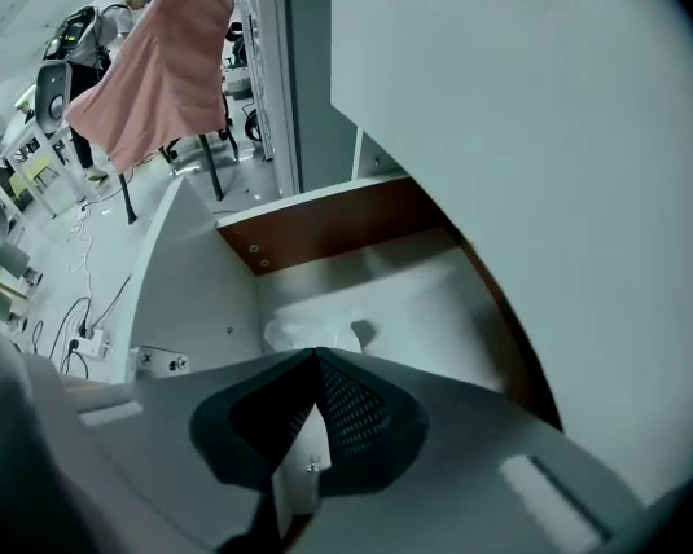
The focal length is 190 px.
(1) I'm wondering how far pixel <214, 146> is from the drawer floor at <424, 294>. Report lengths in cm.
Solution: 157.9 cm
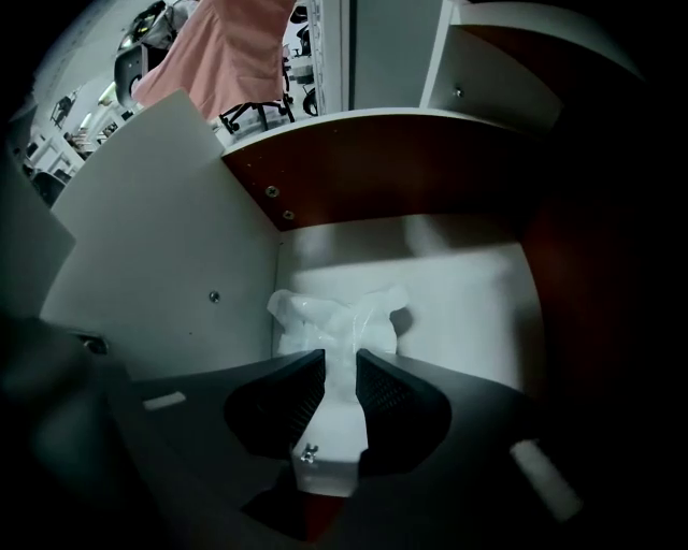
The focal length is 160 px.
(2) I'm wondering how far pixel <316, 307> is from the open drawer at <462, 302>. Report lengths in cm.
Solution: 10.8 cm
